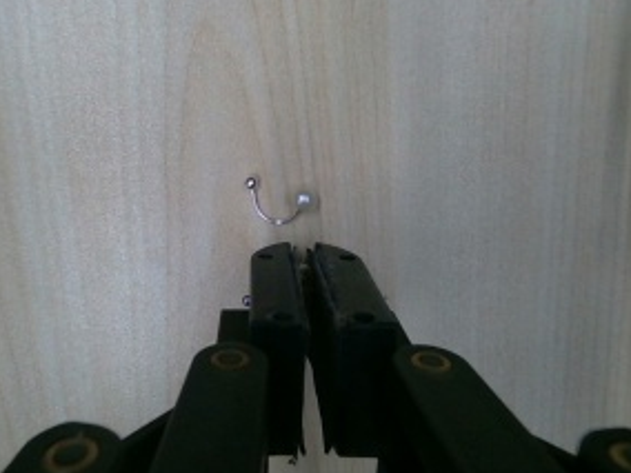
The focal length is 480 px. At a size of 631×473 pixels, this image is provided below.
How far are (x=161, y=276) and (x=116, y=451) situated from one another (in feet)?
0.207

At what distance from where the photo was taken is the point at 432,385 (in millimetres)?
63

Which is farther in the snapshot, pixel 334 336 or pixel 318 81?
pixel 318 81

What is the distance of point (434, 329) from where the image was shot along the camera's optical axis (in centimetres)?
11.9

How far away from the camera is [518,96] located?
11.0 centimetres

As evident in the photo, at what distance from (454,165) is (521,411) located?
63 millimetres

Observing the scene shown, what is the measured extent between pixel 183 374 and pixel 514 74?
10.1 cm

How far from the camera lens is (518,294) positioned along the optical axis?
0.119 meters

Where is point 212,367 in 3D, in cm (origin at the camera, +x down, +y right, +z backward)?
(1.8, -1.4, -6.4)

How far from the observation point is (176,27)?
10.1 cm

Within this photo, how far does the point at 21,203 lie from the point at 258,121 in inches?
2.28

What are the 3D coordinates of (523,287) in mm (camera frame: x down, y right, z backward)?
(12, 48, -119)

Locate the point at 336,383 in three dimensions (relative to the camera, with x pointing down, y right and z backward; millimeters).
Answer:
(21, 3, -71)

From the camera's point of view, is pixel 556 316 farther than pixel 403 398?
Yes

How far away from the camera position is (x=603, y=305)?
0.398 ft

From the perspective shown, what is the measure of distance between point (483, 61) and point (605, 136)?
3.2cm

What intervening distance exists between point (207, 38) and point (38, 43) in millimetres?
37

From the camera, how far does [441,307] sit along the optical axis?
0.387ft

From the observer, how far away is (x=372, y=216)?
112 millimetres

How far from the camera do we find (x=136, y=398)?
0.115 meters
